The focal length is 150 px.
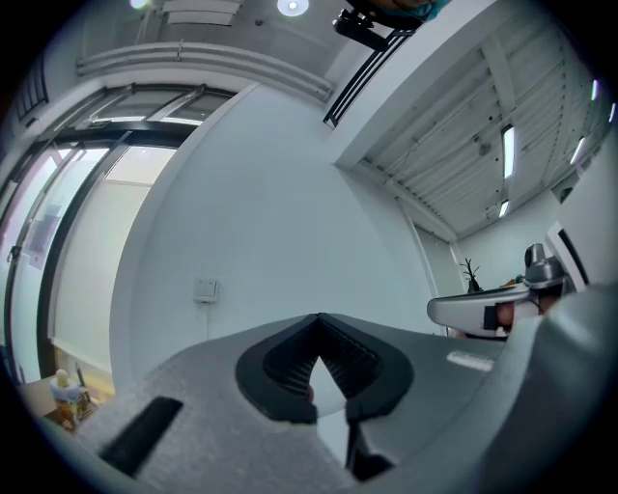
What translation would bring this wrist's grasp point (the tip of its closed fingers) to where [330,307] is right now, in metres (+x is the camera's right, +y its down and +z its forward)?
(0.081, 0.258, 0.555)

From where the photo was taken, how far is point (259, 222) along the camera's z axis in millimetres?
678

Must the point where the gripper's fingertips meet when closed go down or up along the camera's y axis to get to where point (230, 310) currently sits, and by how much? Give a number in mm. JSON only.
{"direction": "down", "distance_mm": 194}

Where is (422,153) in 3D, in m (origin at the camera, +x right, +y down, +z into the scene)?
(1.381, -1.123, 1.389)

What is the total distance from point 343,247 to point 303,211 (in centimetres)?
32.4

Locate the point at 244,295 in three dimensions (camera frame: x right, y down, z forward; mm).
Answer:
(-261, 204, 514)

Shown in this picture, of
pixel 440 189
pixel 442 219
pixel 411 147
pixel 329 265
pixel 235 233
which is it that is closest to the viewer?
pixel 235 233

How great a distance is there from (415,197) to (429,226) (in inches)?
35.26

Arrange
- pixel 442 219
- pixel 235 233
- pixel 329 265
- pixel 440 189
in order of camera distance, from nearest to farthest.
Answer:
pixel 235 233 → pixel 329 265 → pixel 440 189 → pixel 442 219

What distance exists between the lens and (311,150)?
1241 mm

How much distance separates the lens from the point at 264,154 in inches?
35.71

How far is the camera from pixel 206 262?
0.489 m

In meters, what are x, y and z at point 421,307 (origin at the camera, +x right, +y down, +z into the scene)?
(0.984, 0.581, 1.066)

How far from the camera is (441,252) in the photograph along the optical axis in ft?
8.662

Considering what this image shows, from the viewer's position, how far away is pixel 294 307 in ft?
1.927

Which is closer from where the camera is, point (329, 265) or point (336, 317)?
point (336, 317)

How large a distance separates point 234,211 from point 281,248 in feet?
0.948

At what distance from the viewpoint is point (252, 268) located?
574mm

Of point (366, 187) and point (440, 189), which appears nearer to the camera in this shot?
point (366, 187)

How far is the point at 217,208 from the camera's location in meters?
0.599

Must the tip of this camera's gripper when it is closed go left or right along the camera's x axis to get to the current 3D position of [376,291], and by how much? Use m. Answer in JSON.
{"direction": "right", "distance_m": 0.400}

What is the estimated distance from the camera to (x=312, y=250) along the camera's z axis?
2.495 ft

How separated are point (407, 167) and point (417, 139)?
0.417 metres

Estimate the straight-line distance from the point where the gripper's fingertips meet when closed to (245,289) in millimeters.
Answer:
511

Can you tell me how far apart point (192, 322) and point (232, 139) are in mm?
1127

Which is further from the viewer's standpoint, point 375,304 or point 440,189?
point 440,189

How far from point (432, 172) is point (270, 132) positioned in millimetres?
2171
